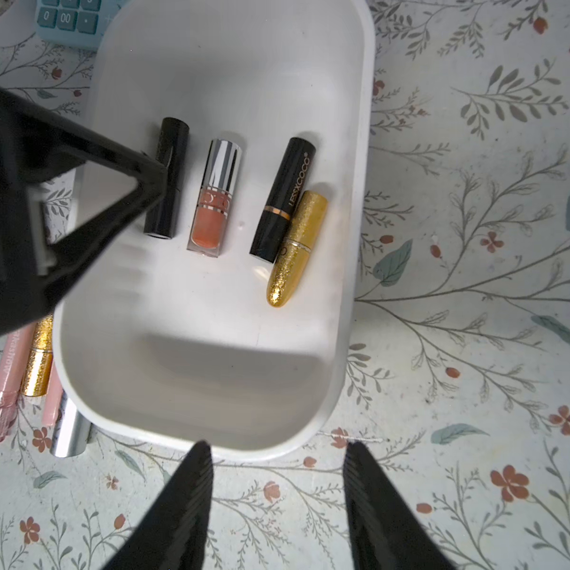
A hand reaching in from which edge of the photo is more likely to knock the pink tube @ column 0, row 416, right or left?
left

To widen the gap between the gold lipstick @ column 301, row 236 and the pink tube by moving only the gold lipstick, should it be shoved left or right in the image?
right

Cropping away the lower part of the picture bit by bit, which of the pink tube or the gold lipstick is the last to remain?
the gold lipstick

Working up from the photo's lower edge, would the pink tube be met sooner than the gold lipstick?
yes

